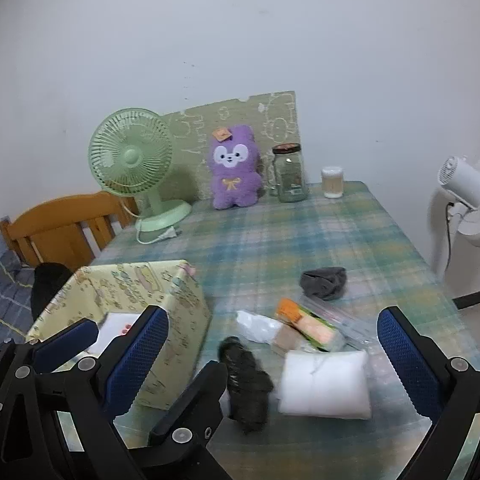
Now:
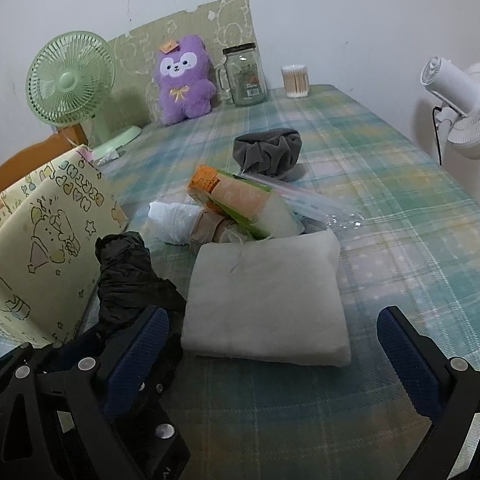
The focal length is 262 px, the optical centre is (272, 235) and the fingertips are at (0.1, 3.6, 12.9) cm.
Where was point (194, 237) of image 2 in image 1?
[275, 341]
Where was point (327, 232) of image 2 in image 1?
[363, 352]
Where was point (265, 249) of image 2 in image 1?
[328, 360]
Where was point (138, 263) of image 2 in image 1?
[250, 363]
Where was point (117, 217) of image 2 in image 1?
[206, 314]
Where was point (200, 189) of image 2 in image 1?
[286, 317]
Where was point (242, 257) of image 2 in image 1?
[316, 364]
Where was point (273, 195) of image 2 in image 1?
[335, 329]
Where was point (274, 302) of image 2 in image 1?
[334, 389]
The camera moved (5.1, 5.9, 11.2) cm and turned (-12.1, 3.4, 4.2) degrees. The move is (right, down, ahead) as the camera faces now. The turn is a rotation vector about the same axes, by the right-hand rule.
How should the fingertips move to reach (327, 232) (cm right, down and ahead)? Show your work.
Match in image 1: (363, 352)
Lens distortion: too large to triangulate
Estimated depth ≈ 13.7 cm
Right of the camera = (x - centre x) · depth / focal length = (327 - 272) · 13.7 / 262 = 2.9 cm
Down from the camera = (y - centre y) · depth / focal length = (232 - 235) · 13.7 / 262 = -0.2 cm
Offset = (right, down, depth) - fingertips = (2.9, -0.2, 13.7) - (0.1, 3.6, 12.9) = (2.8, -3.8, 0.8) cm
Is that point where the fingertips would close? no
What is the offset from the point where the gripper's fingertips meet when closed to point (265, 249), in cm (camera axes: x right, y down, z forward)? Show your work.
Match in image 1: (328, 360)
Lens distortion: too large to triangulate
Estimated depth ≈ 13.8 cm
Right of the camera = (x - centre x) · depth / focal length = (265 - 272) · 13.8 / 262 = -0.4 cm
Down from the camera = (y - centre y) · depth / focal length = (249 - 235) · 13.8 / 262 = 0.7 cm
Offset = (right, down, depth) - fingertips = (-0.4, 0.7, 13.8) - (0.1, 3.6, 12.9) = (-0.5, -2.9, 0.9) cm
Is that point where the fingertips would close? no
